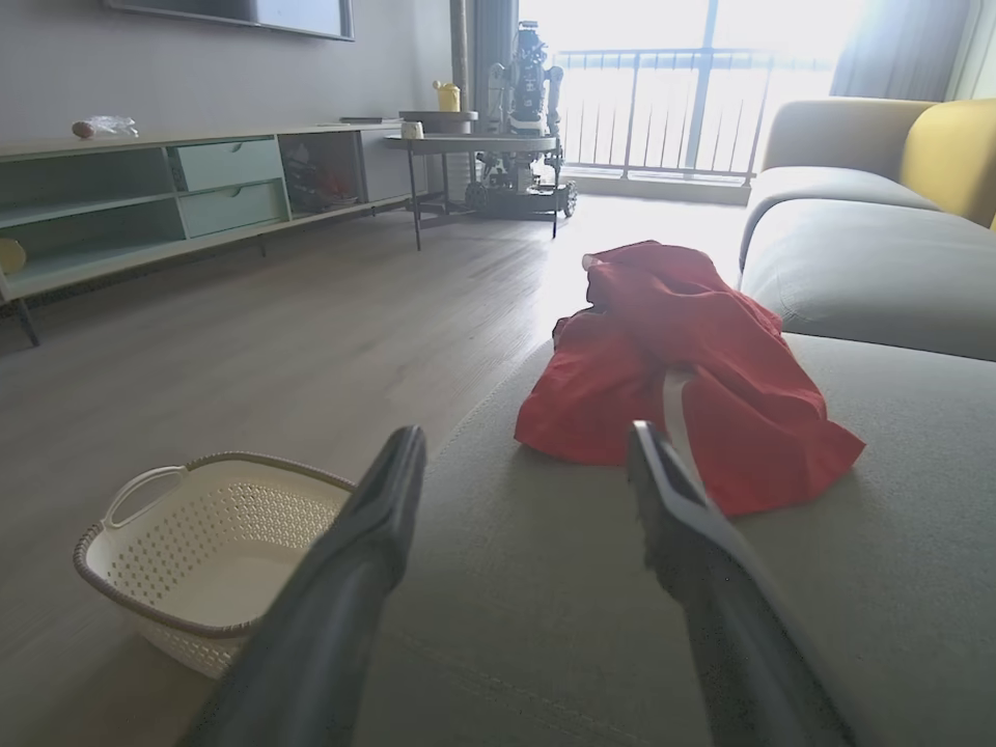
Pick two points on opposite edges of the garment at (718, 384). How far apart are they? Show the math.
Physical size ≈ 21.5 cm
Edges: (555, 330), (838, 425)
Size in the image = √((838 − 555)² + (425 − 330)²) = 299 px
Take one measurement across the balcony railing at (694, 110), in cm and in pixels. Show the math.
Physical size ≈ 76.9 cm
Edges: (694, 49), (694, 174)
Size in the image = 174 − 49 = 125 px
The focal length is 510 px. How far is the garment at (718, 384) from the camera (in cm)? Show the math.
Depth = focal length × physical size ÷ size in the image = 510 × 21.5 ÷ 299 = 36.7 cm
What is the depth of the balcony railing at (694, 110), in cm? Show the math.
Depth = focal length × physical size ÷ size in the image = 510 × 76.9 ÷ 125 = 313.8 cm
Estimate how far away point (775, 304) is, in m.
0.765
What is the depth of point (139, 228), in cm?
172.2
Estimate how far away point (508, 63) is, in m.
2.647
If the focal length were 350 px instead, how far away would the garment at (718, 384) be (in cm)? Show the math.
Depth = focal length × physical size ÷ size in the image = 350 × 21.5 ÷ 299 = 25.2 cm
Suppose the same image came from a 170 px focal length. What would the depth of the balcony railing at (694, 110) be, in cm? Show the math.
Depth = focal length × physical size ÷ size in the image = 170 × 76.9 ÷ 125 = 104.6 cm
